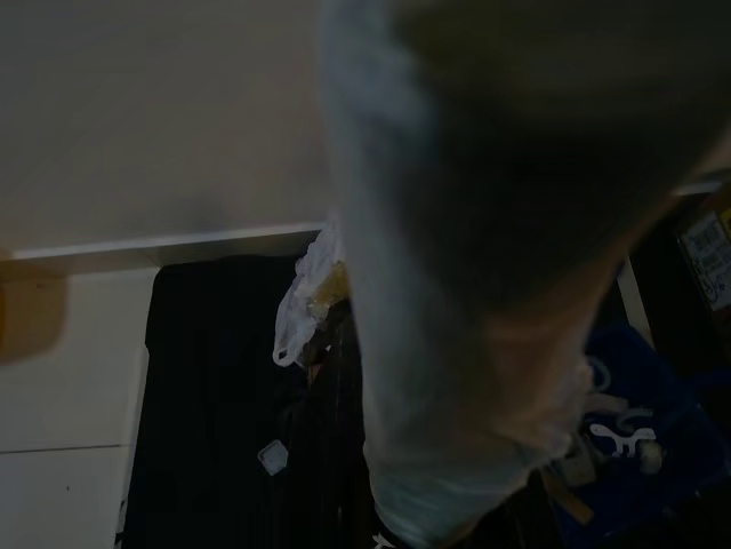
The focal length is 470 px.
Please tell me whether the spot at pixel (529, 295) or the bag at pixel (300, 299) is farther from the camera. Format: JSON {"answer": "bag at pixel (300, 299)"}
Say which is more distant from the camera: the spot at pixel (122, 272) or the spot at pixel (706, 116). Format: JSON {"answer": "spot at pixel (122, 272)"}
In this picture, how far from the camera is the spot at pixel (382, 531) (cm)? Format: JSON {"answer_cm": 6.7}
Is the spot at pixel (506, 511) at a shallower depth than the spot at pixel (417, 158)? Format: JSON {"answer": false}
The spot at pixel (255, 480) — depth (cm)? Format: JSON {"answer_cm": 72.5}
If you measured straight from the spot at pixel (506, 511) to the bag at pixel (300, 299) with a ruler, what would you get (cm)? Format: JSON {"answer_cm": 64.6}
